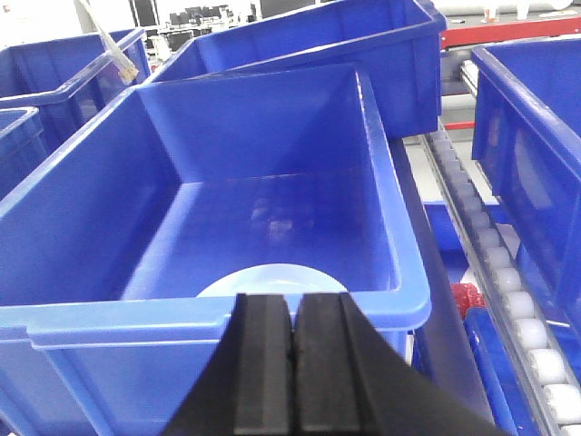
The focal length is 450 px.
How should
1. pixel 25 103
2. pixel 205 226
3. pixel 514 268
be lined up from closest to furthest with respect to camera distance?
1. pixel 514 268
2. pixel 205 226
3. pixel 25 103

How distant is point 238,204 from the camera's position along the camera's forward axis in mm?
680

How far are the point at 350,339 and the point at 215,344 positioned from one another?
0.668 ft

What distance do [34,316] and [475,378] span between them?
33.2cm

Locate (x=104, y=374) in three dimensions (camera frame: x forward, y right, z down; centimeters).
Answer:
(33.0, -13.4, 12.5)

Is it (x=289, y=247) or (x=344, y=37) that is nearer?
(x=289, y=247)

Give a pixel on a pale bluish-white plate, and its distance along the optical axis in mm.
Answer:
(270, 278), 393 mm

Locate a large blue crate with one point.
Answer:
(272, 163)

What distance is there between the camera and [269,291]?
378 millimetres

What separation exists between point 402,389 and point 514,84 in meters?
0.51

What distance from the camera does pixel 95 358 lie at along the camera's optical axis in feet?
1.05

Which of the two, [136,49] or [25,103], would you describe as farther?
[136,49]

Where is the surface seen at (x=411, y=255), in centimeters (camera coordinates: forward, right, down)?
(28.2, 7.6, 3.3)

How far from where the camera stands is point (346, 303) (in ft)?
0.34

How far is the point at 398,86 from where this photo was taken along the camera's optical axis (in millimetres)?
681

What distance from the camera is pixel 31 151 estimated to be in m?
0.65

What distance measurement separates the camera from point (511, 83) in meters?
0.50

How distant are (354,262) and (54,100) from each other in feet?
1.73

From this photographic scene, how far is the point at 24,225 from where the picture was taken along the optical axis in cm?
41.9
